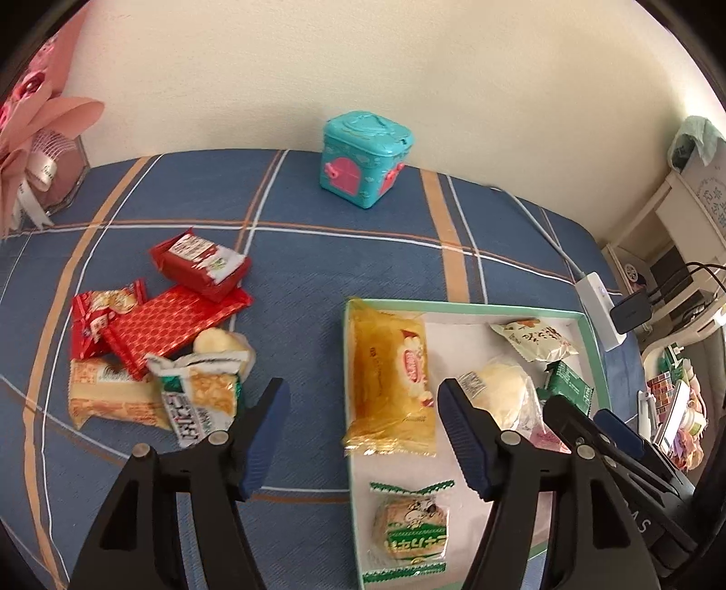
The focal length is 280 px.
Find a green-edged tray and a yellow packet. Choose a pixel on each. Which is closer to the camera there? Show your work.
Green-edged tray: at (590, 336), depth ~ 25.1 cm
Yellow packet: at (393, 377), depth ~ 16.1 cm
Compare the depths: 16.1 < 25.1
Closer: yellow packet
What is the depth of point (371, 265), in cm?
25.5
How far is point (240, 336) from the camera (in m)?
0.203
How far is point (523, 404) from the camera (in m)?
0.173
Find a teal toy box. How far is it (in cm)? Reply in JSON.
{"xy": [365, 159], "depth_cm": 23.8}
